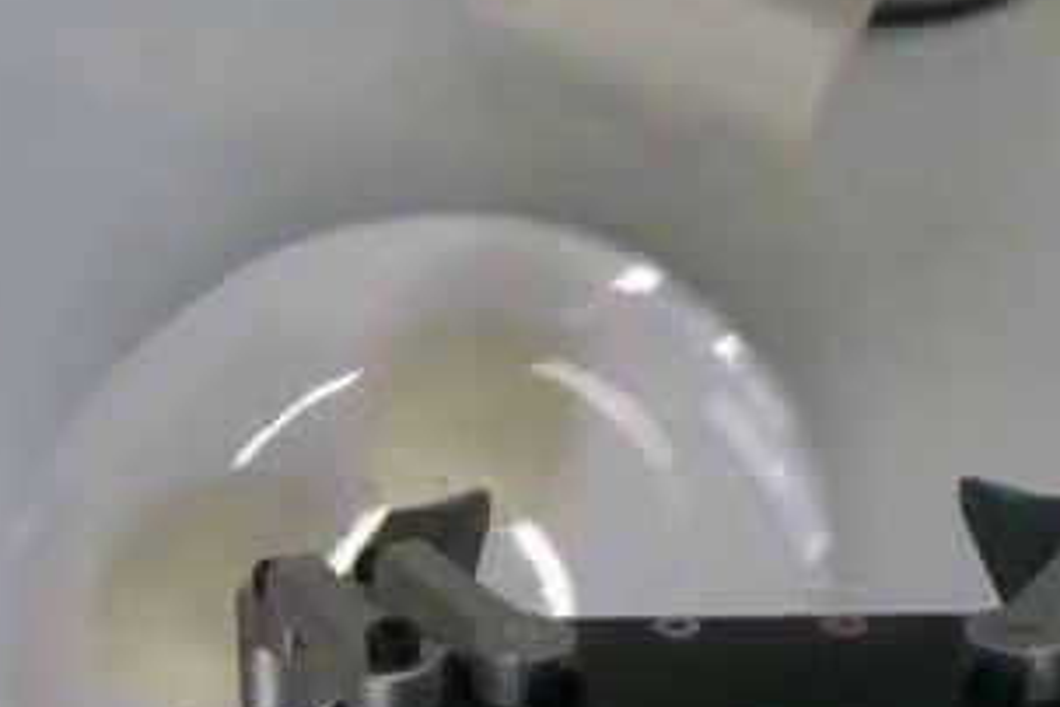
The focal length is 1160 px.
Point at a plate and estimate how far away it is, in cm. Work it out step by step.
Location: (442, 355)
Edge pixels: (12, 693), (735, 333)
Apparent size = √((735 - 12)² + (693 - 333)²) = 808 px
Actual size ≈ 28.8 cm
Distance = focal length · actual size / apparent size = 1160 · 28.8 / 808 = 41.3 cm
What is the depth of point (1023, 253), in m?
0.54
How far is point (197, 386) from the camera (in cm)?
40.9
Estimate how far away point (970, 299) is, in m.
0.53
